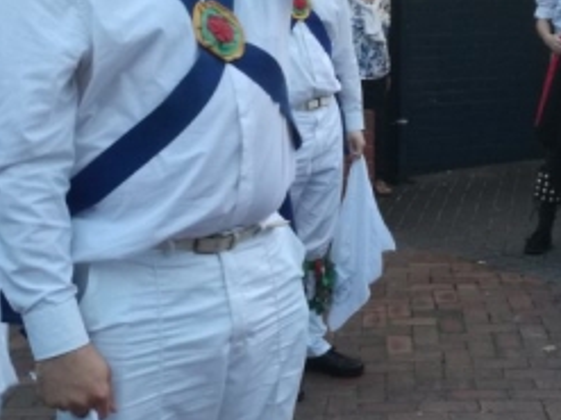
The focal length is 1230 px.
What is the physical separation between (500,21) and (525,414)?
6260 mm

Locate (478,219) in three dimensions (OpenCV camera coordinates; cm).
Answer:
(142, 7, 879)

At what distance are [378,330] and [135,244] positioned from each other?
407cm

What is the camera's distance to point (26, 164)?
7.16ft

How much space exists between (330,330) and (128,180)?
11.0ft

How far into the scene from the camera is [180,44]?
224 centimetres

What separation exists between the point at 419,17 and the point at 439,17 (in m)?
0.21

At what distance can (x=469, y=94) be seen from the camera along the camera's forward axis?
1051 centimetres

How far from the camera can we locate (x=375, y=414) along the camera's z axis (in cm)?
496

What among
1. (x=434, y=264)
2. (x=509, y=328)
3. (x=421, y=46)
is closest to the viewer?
(x=509, y=328)

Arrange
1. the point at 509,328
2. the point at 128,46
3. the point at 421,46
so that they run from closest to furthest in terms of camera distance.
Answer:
1. the point at 128,46
2. the point at 509,328
3. the point at 421,46

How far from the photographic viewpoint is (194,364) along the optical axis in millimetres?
2292

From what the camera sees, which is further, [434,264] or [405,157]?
[405,157]

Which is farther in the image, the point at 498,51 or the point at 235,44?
the point at 498,51

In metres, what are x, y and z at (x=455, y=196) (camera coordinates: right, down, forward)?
(1.38, -0.11, 9.64)

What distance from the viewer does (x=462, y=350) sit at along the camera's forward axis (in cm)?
580

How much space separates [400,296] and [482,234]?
1.66 meters

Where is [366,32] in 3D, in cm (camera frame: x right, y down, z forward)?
(60, -124, 861)

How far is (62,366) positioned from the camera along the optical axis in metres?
2.17

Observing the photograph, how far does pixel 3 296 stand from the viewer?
2266 millimetres

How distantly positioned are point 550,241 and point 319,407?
128 inches

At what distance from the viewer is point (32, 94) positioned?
2.15 m

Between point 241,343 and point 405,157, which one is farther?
point 405,157
